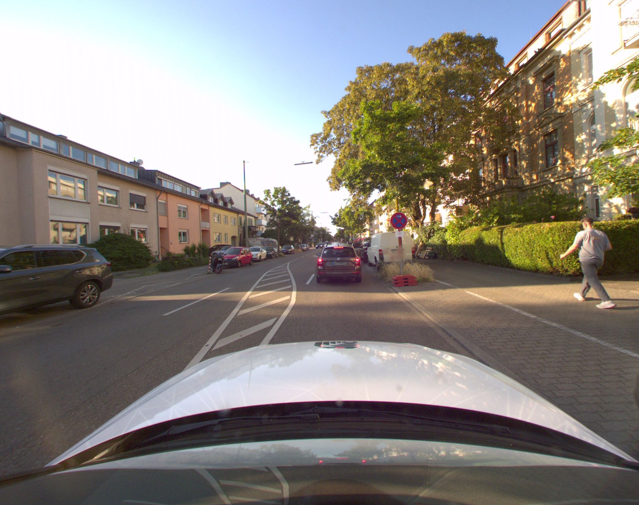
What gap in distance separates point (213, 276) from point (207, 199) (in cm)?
2981

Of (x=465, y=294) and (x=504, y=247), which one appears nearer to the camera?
(x=465, y=294)

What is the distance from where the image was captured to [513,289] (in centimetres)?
704

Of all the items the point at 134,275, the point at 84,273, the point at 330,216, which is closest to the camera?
the point at 84,273

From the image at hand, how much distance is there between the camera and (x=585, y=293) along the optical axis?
5.39 m

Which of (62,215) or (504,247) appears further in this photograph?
(62,215)

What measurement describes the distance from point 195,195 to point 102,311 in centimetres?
3380

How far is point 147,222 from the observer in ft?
88.6

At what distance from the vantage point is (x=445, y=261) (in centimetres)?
1536

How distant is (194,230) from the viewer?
116 feet

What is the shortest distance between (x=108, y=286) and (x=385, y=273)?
963 centimetres

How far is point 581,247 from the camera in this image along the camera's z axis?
5.08 m

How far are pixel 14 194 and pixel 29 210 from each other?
3.73ft

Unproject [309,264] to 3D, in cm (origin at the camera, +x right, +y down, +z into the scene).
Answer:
(-64, 83, 1962)

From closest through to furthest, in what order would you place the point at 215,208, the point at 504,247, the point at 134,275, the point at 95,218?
the point at 504,247 < the point at 134,275 < the point at 95,218 < the point at 215,208

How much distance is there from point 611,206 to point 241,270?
1989cm

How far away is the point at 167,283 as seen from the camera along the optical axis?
1283 centimetres

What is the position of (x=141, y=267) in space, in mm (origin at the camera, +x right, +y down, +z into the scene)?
(-13458, 1096, 20850)

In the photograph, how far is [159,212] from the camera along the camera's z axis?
2916 cm

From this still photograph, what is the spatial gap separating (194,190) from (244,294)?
33.9 m

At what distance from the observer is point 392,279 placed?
934 cm

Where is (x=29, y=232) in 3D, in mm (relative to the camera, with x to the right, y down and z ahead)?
(-17064, -1216, 16450)

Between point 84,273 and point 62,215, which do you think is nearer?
point 84,273
